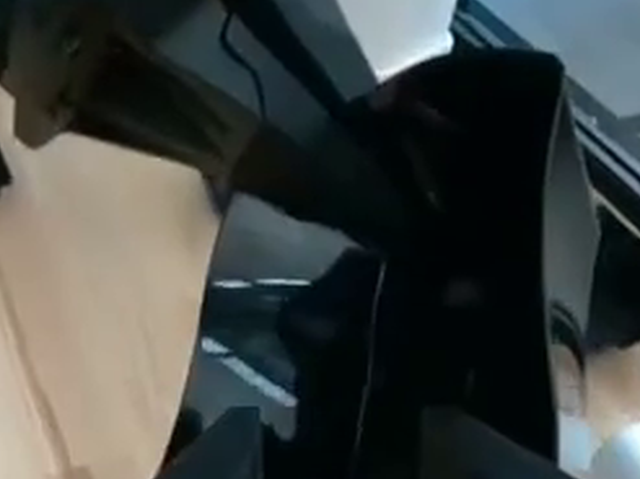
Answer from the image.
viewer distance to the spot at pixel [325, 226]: 0.17 meters
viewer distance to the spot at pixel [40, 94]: 0.15 meters
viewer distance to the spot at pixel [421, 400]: 0.16 meters
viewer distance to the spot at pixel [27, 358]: 0.40 meters
